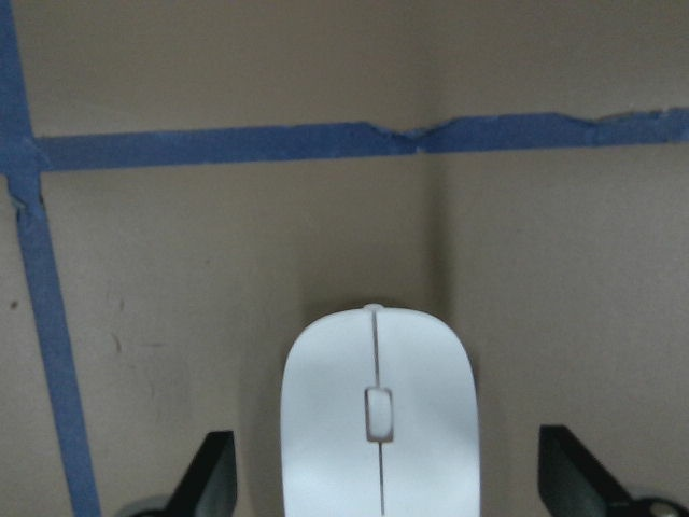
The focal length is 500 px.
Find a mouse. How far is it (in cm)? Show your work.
Position in the image: (379, 411)
Edges: (280, 410), (477, 410)
Size in pixels = 477 - 280 = 197 px
Actual size ≈ 5.7 cm
Depth = focal length × actual size / size in pixels = 500 × 5.7 / 197 = 14.5 cm
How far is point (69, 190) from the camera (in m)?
0.15
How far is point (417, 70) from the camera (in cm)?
14.0
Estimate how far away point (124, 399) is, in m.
0.16
